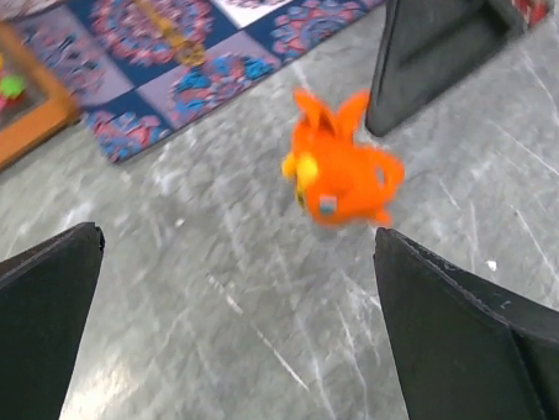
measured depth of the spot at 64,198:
35.3 cm
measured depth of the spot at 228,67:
41.3 cm
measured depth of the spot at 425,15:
23.0 cm
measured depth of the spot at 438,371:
10.1 cm
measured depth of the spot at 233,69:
41.1 cm
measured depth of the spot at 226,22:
43.7 cm
